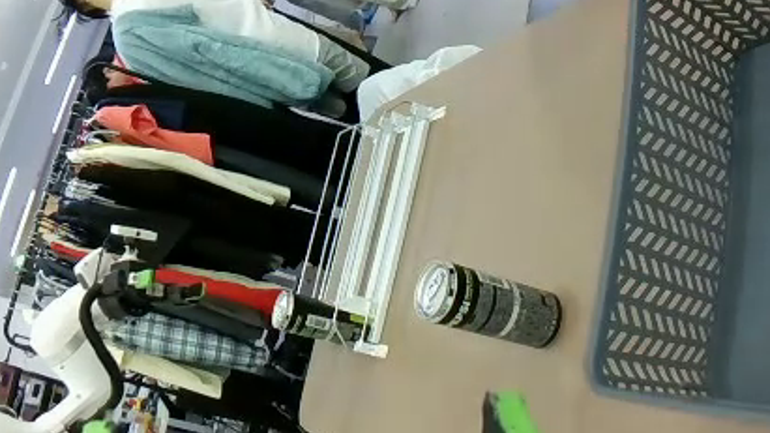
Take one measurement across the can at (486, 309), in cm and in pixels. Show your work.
True size: about 5.3 cm
Edges: (481, 332), (495, 276)
Apparent size = sqrt((495 - 481)^2 + (332 - 276)^2) = 58 px
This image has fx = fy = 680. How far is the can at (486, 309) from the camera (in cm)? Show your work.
Depth = focal length * true size / apparent size = 680 * 5.3 / 58 = 62.1 cm
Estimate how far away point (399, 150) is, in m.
1.066
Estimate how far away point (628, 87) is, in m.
0.437
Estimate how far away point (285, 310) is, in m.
0.927
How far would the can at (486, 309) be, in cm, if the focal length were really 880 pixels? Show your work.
Depth = focal length * true size / apparent size = 880 * 5.3 / 58 = 80.4 cm
